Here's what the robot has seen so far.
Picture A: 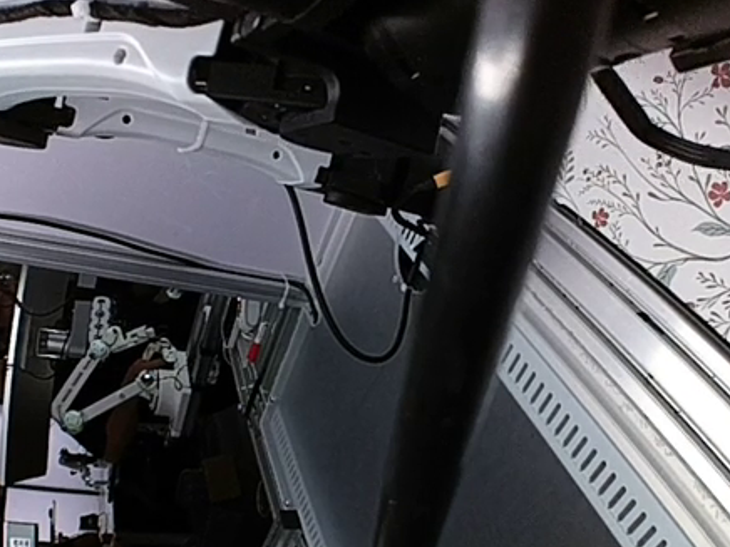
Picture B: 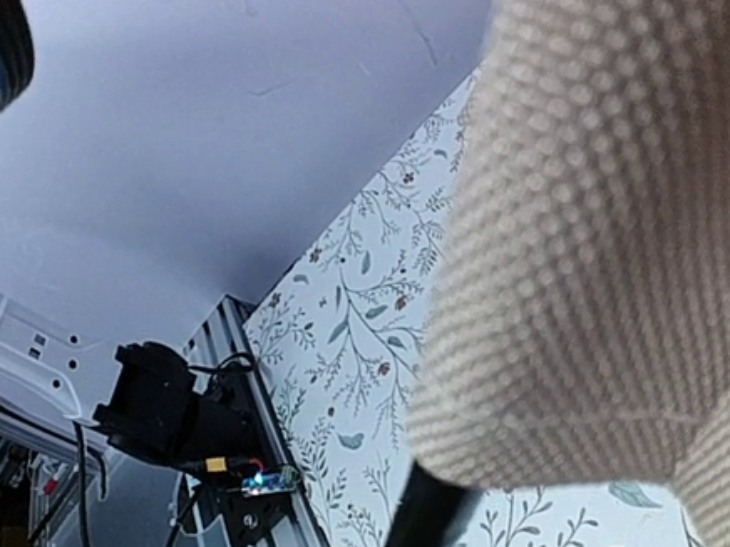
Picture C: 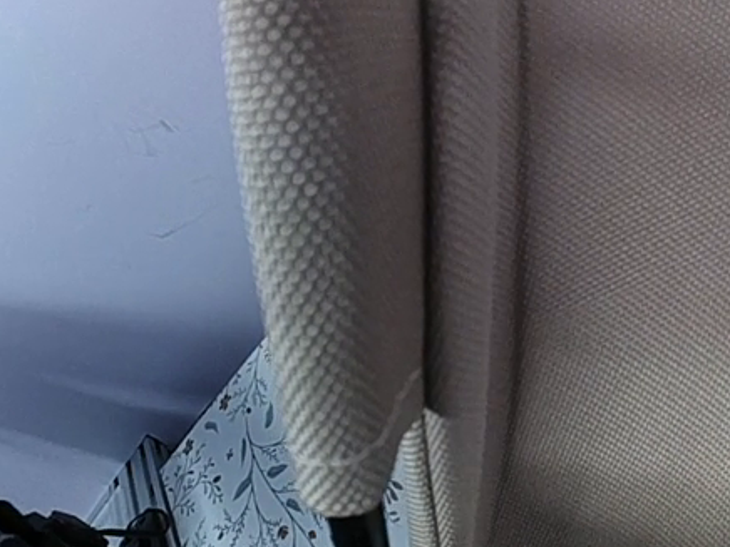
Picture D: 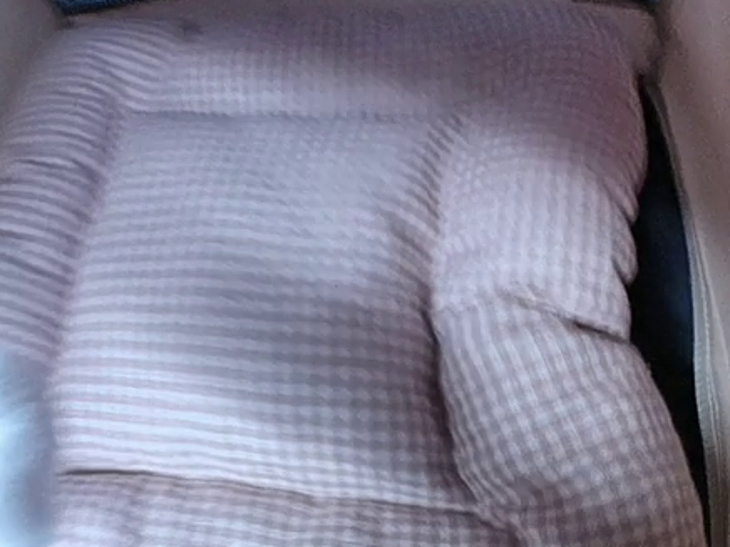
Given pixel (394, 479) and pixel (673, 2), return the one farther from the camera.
pixel (673, 2)
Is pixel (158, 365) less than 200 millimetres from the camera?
no
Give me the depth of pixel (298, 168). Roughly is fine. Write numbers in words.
three hundred five millimetres
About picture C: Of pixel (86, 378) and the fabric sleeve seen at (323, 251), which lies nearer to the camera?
the fabric sleeve seen at (323, 251)
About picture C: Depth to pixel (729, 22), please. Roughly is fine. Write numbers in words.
seventy-three millimetres
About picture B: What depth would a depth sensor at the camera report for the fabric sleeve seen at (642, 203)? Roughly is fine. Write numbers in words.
forty-one millimetres
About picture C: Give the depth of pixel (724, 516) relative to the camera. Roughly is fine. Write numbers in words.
eighty-seven millimetres
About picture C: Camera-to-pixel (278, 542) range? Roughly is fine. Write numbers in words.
three hundred eighty-four millimetres
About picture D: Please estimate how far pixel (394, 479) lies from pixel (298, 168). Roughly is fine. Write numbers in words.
one hundred seventy millimetres
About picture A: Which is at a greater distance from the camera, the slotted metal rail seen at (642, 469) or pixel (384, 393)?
pixel (384, 393)
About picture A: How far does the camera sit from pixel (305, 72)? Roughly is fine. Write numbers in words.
one hundred sixty-one millimetres
